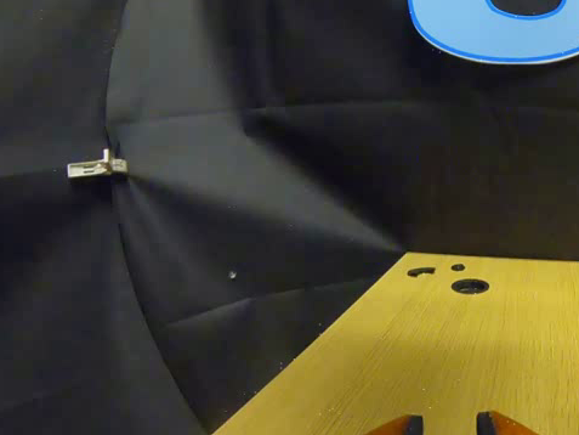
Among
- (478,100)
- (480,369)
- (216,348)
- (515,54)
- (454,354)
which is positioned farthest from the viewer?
(216,348)

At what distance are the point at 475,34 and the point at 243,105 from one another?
1.344 ft

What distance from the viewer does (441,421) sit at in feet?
0.835

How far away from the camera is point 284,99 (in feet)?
2.117

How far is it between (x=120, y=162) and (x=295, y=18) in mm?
383

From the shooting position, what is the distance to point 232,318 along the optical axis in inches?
27.88

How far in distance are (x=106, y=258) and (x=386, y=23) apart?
0.602 m

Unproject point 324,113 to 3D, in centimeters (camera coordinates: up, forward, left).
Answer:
(19.2, 61.9, -4.9)

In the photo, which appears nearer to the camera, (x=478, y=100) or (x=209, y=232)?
(x=478, y=100)

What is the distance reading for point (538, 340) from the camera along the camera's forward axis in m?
0.336

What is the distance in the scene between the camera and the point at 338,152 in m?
0.638

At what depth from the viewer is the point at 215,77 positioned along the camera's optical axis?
0.662m

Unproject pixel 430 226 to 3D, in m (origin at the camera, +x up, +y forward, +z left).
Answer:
(-0.016, 0.613, -0.232)

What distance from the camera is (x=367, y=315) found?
0.491m

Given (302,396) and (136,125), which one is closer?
(302,396)

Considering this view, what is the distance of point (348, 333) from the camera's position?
17.51 inches

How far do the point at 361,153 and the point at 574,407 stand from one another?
0.511 meters

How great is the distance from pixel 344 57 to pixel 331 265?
1.335 ft

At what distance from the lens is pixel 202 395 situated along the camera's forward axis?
682 millimetres

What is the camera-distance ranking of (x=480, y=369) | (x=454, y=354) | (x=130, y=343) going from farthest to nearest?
(x=130, y=343), (x=454, y=354), (x=480, y=369)

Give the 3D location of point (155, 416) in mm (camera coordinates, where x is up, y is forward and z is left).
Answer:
(-403, 636, 298)

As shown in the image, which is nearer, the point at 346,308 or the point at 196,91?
the point at 196,91

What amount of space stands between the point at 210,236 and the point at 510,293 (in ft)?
1.662
